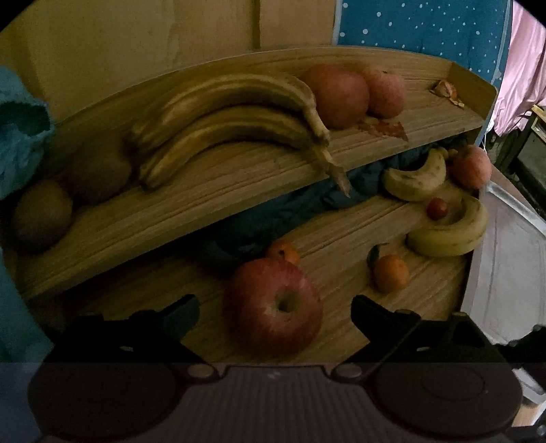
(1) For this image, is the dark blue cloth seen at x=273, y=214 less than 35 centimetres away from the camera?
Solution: Yes.
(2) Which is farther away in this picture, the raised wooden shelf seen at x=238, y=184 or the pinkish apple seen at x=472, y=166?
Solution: The pinkish apple.
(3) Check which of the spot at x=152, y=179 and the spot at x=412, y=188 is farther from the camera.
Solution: The spot at x=412, y=188.
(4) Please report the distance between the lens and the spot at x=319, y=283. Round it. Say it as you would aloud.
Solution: Twenty-one centimetres.
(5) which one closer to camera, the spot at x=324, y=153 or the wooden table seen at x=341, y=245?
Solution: The spot at x=324, y=153.
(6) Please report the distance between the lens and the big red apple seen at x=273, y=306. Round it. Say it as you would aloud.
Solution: Fifteen centimetres.
